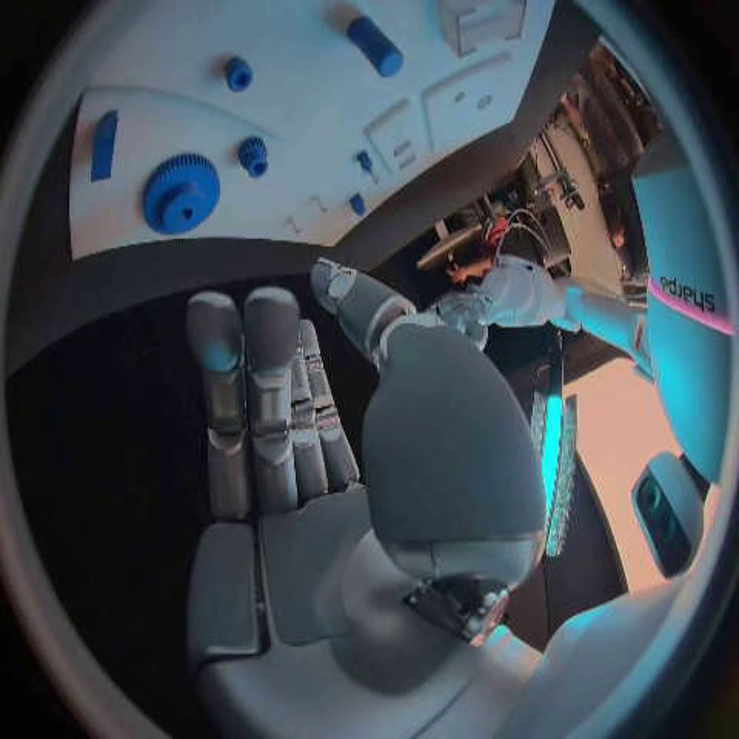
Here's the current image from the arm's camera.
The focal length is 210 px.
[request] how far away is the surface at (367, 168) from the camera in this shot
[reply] 0.196 meters.
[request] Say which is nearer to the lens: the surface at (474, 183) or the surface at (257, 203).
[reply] The surface at (257, 203).
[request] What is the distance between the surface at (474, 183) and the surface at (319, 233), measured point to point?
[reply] 0.426 meters.
